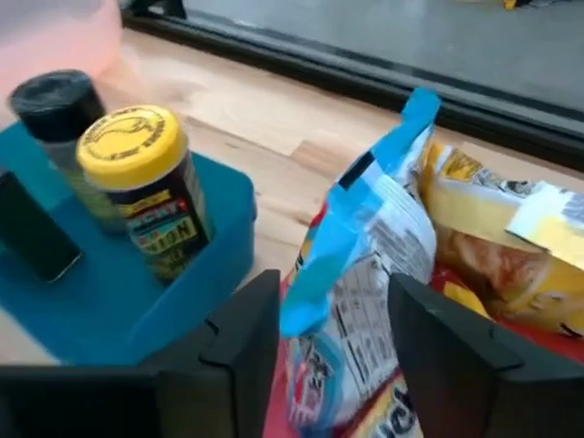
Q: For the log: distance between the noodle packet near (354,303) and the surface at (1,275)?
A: About 25.7 cm
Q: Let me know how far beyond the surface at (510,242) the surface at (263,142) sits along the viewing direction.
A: About 21.6 cm
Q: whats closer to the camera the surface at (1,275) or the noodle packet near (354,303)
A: The noodle packet near (354,303)
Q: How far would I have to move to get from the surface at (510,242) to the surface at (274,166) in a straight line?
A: About 22.1 cm
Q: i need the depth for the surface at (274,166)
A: About 32.4 cm
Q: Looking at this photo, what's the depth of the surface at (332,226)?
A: About 11.9 cm
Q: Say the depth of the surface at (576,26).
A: About 206.8 cm
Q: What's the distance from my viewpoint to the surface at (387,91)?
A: About 34.8 cm
